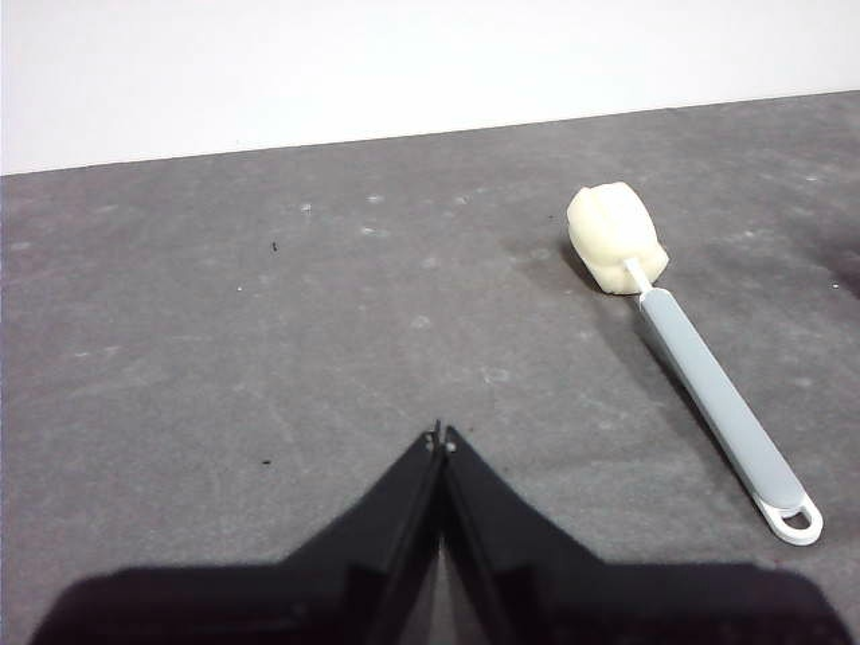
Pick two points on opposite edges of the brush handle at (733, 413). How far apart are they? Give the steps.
Physical size ≈ 2.0 cm
Opposite edges: (712, 427), (747, 405)
Size in the image = √((747 − 712)² + (427 − 405)²) = 41 px
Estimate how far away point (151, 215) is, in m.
0.569
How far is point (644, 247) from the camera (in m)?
0.400
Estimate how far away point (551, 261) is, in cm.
46.5
